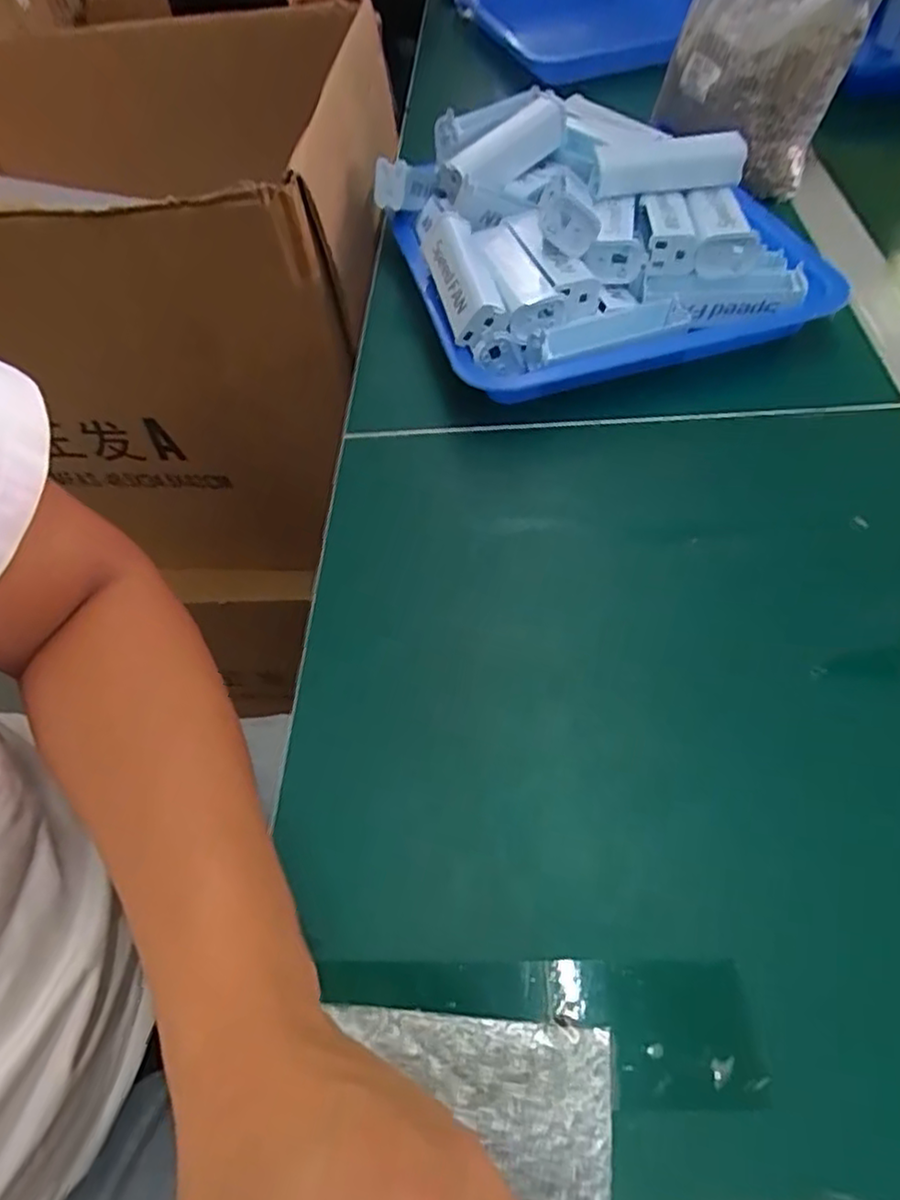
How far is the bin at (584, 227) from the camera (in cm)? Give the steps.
Opposite edges: (440, 347), (812, 245)
Physical size ≈ 28.7 cm
Size in the image = √((812 − 440)² + (347 − 245)²) = 386 px
Focal length ≈ 660 px
Depth = focal length × physical size ÷ size in the image = 660 × 28.7 ÷ 386 = 49.1 cm
